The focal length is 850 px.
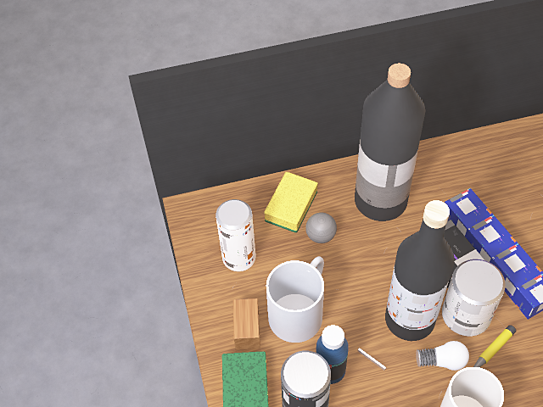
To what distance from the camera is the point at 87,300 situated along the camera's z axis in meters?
2.38

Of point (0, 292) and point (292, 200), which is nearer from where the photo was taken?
point (292, 200)

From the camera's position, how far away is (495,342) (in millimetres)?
1250

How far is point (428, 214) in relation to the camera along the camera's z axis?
3.397ft

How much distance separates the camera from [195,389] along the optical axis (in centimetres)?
222.5

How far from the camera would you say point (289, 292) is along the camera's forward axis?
1.31 m

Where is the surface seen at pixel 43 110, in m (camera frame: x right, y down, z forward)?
(-0.738, -0.301, 2.756)

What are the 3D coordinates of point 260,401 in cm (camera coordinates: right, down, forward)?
(-1.5, 27.7, 119.3)

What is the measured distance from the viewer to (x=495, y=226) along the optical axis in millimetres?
1327

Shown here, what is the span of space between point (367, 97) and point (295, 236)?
0.28m

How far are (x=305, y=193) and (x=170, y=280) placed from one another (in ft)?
3.61

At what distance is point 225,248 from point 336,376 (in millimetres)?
253

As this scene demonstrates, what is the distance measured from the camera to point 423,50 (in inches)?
60.15

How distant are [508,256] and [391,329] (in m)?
0.21

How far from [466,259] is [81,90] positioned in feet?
5.94

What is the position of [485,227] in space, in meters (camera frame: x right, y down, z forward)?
(0.333, 0.038, 1.327)

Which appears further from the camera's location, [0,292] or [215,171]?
[0,292]

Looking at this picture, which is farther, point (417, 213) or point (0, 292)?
point (0, 292)

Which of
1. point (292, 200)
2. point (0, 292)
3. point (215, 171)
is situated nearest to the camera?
point (292, 200)

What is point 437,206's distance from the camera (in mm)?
1042

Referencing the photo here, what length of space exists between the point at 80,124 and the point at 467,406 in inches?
72.27

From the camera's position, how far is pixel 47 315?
2.35 meters

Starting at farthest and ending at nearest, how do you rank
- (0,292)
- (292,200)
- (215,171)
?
(0,292) > (215,171) > (292,200)
